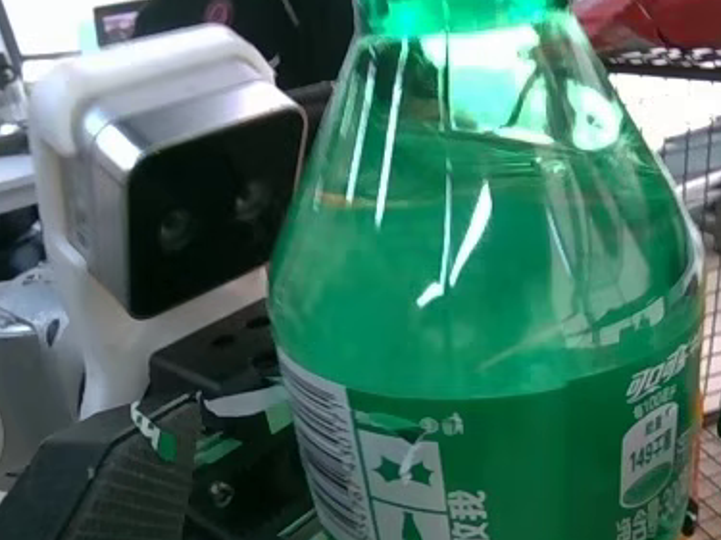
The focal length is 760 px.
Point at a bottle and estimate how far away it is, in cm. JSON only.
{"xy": [529, 364], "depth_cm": 9.2}
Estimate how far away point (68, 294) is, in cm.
14.8
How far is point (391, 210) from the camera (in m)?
0.095
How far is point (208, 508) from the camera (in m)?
0.134
